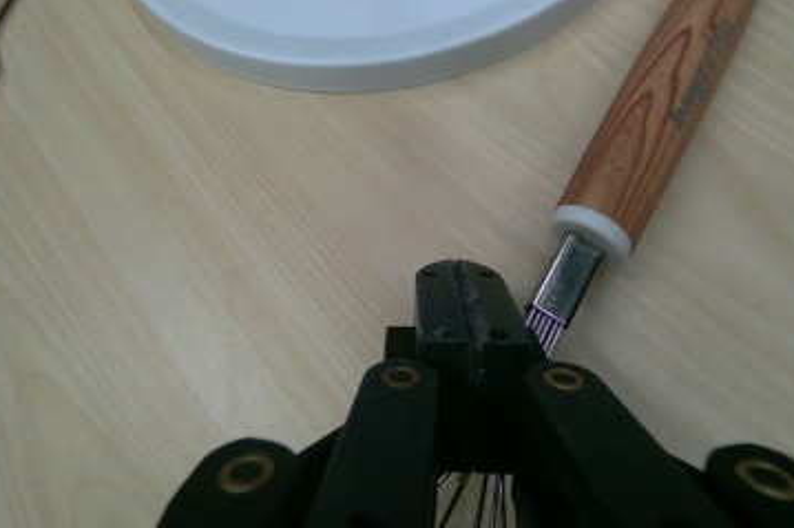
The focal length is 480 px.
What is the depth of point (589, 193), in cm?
11.8
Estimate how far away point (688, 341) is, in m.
0.119
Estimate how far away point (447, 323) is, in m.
0.080
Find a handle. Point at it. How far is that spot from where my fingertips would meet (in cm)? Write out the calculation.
Where the fingertips would meet: pixel (444, 290), depth ~ 11.2 cm
Handle: pixel (640, 142), depth ~ 12.0 cm
Ahead = object depth - fingertip depth = 12.0 - 11.2 = 0.8 cm
Right of the fingertips ~ 5.0 cm
Down from the fingertips ~ -3.7 cm
Total distance = sqrt(ahead**2 + right**2 + down**2) = sqrt(0.8**2 + 5.0**2 + (-3.7)**2) = 6.3 cm
